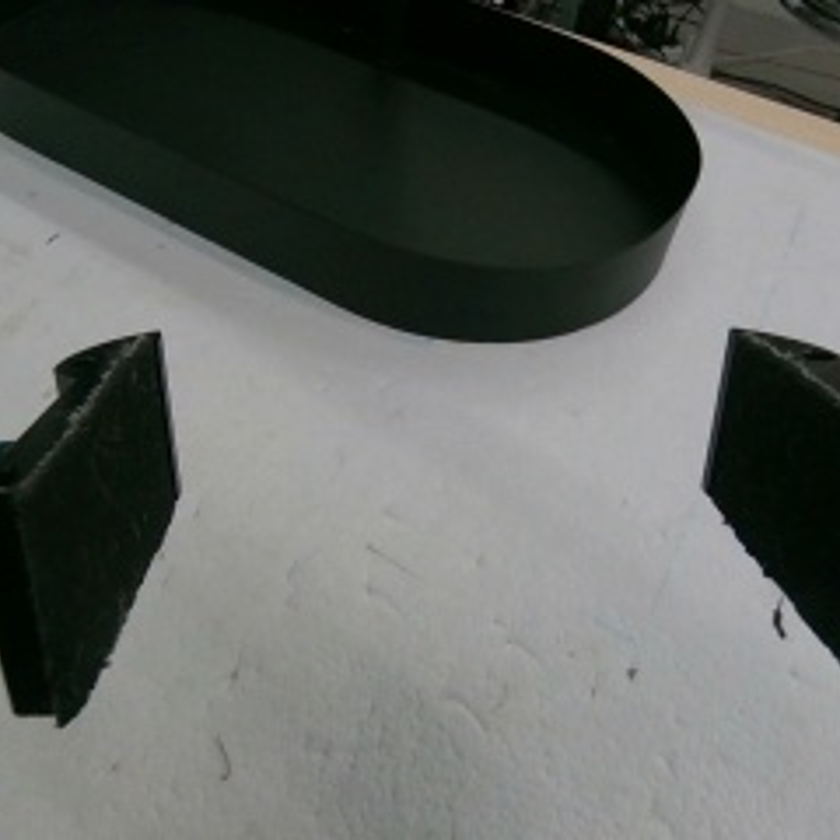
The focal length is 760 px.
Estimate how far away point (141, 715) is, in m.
0.153
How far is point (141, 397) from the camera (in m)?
0.099
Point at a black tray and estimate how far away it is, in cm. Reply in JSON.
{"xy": [414, 148], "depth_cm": 29.2}
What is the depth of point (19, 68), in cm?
30.8
